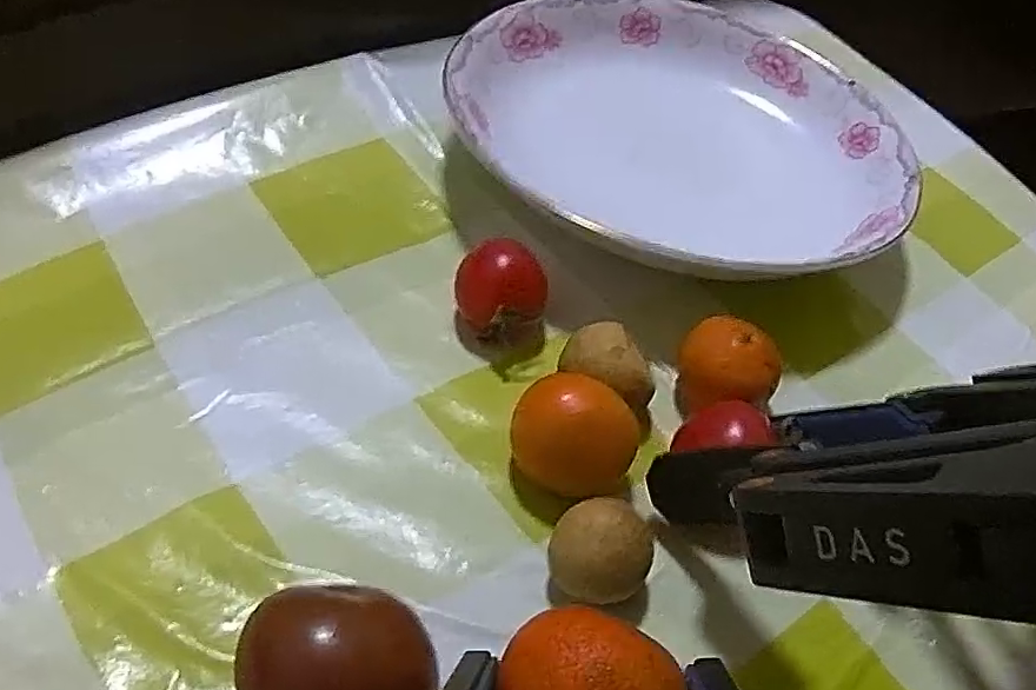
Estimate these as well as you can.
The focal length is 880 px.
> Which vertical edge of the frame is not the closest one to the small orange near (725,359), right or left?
left
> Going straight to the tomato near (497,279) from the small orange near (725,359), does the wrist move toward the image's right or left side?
left
